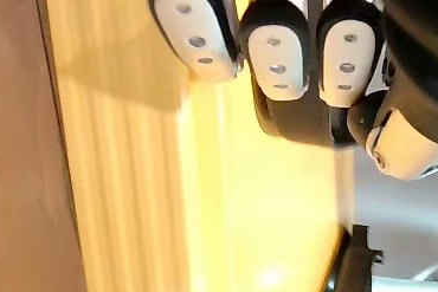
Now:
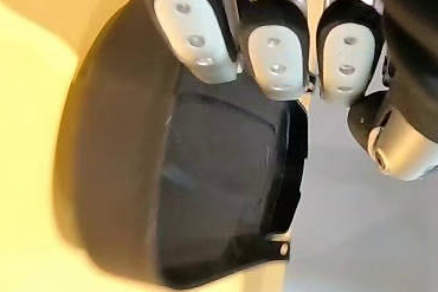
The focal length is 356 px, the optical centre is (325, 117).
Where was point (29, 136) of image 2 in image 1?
hidden
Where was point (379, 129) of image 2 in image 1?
on the gripper
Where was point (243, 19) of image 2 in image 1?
on the gripper
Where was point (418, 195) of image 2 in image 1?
out of view
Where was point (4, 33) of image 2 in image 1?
out of view
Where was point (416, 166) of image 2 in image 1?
on the gripper
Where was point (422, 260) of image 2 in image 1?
out of view
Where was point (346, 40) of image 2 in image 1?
on the gripper
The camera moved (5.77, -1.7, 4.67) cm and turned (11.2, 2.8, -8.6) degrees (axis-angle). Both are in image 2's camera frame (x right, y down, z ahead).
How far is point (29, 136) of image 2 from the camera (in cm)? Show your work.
Same point in image 1: hidden, so can't triangulate
Depth: about 12.3 cm
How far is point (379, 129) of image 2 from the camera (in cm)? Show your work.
Same point in image 1: it moves with the camera, so can't triangulate
Depth: about 9.7 cm
